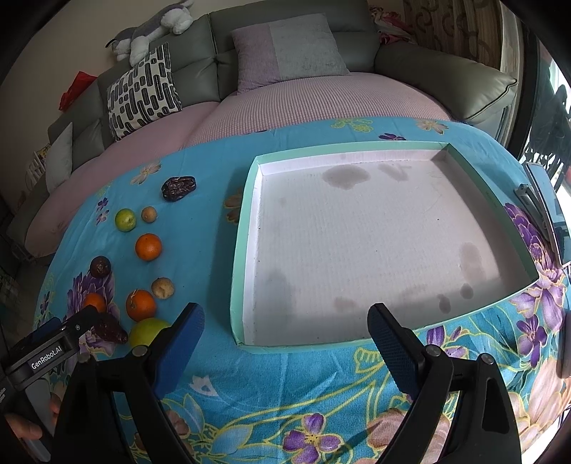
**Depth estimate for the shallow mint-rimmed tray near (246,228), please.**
20.9 centimetres.

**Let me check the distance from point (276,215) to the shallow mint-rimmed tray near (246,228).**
4.4 centimetres.

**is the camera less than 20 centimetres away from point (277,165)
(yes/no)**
No.

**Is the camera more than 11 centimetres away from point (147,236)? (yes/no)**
Yes.

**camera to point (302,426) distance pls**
11.7 centimetres.

